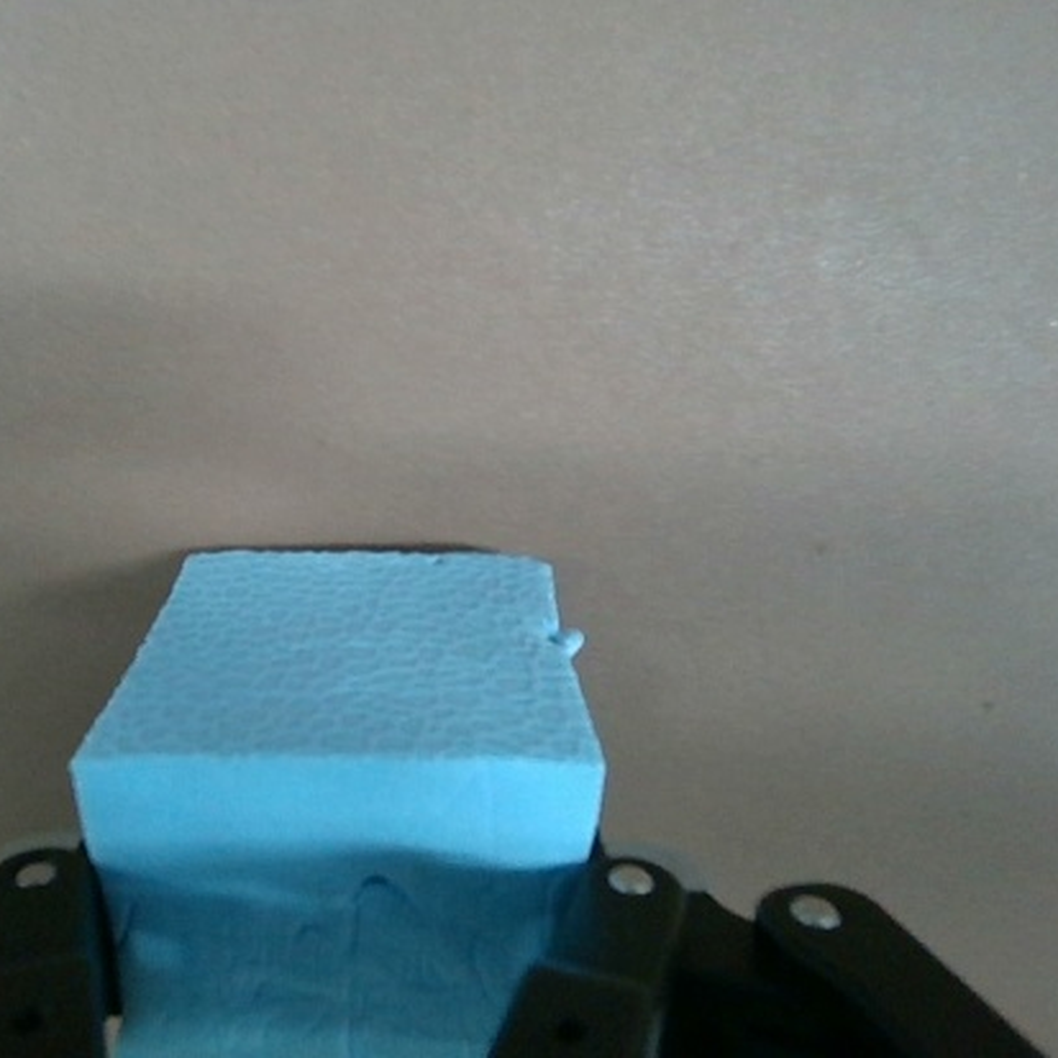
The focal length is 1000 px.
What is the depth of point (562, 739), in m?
0.12
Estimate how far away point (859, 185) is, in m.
0.17
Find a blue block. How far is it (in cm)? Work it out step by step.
Position in the image: (339, 774)
Endpoints: (80, 804), (598, 804)
Size in the image = 598 − 80 = 518 px
Physical size ≈ 6.2 cm
Depth = focal length × physical size / size in the image = 1000 × 6.2 / 518 = 12.0 cm
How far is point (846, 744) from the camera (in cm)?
18.3
